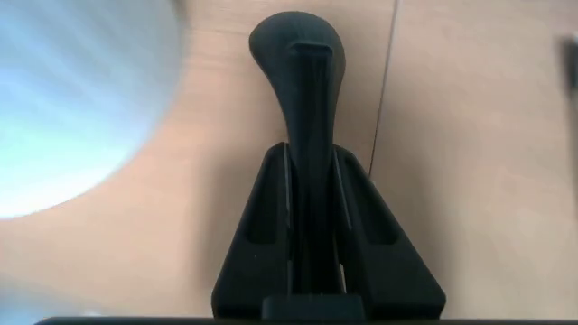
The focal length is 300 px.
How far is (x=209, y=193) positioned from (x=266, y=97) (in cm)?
6.8

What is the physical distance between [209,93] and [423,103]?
135 mm

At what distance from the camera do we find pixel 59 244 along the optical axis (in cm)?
16.7

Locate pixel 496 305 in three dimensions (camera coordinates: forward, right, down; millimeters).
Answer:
(142, 102, 69)

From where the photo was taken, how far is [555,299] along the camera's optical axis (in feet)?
0.46

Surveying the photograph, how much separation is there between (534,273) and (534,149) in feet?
0.23

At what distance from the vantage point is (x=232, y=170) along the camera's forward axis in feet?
0.57

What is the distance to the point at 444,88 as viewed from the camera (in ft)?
0.62

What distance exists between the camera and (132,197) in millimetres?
172

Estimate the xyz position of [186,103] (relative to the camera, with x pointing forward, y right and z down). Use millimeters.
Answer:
(186, -63, -38)

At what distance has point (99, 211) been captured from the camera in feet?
0.56

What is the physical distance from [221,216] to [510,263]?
0.15m

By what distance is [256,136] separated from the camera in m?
0.18

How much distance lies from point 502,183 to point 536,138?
37 mm

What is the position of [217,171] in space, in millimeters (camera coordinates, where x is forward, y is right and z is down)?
(176, -41, 5)

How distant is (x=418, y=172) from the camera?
0.552 ft

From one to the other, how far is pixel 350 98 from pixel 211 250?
12.4cm

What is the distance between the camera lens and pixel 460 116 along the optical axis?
180 mm
